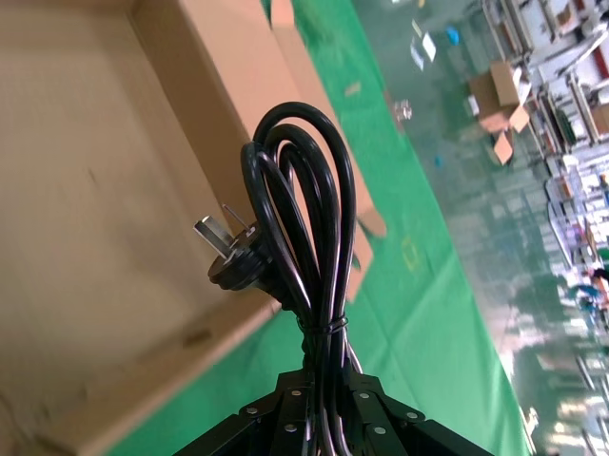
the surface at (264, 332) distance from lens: 296 mm
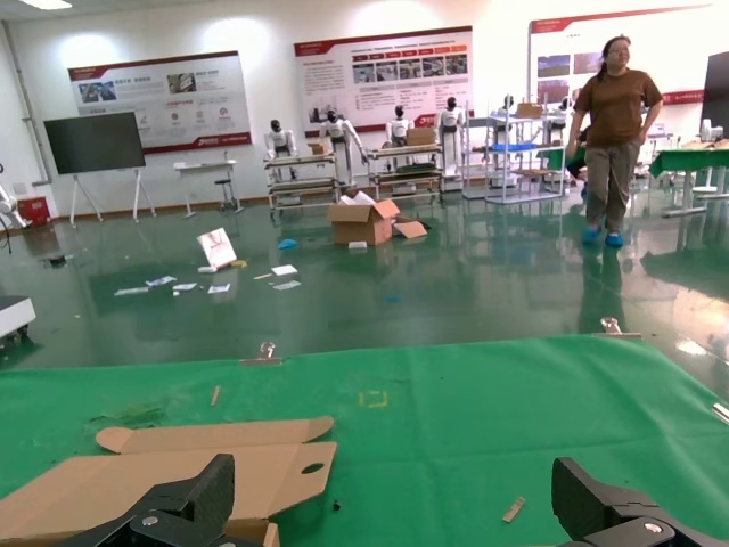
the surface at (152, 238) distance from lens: 5608 mm
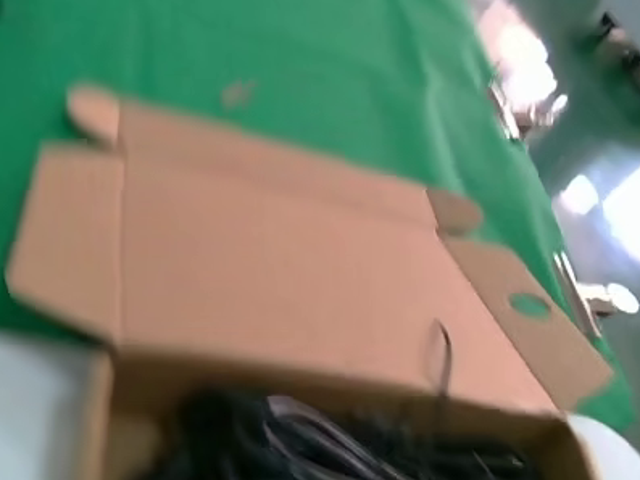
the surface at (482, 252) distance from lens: 452 mm
